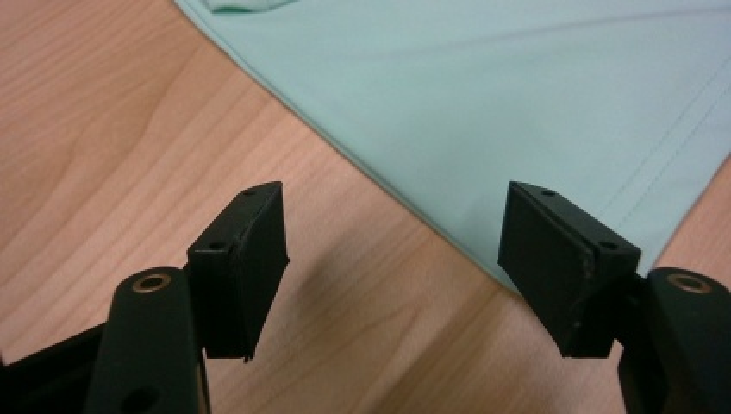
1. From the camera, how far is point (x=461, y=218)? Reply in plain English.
It's about 4.6 inches away.
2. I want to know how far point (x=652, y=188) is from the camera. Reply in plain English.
Estimated at 4.4 inches.
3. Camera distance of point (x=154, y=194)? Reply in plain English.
It's about 5.1 inches away.
